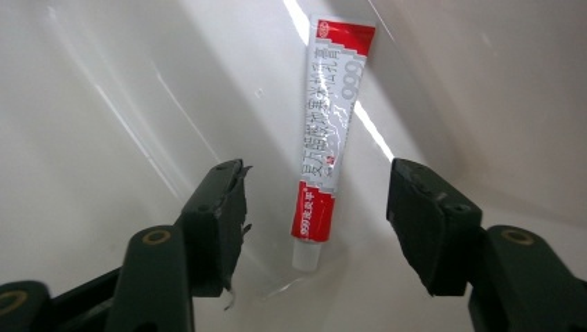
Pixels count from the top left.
point [119, 121] depth estimate: 17.2 centimetres
point [309, 21] ↔ the tube seen at [330, 134] distance: 6.2 centimetres
estimated 3D distance, point [119, 121] to point [136, 21]: 5.6 centimetres
line length point [321, 126] to point [148, 86]: 10.0 centimetres
point [49, 104] depth: 17.0 centimetres
distance point [265, 169] to point [49, 104]: 12.8 centimetres
the tube seen at [330, 134] observed depth: 16.9 centimetres
point [136, 21] camera distance: 16.3 centimetres
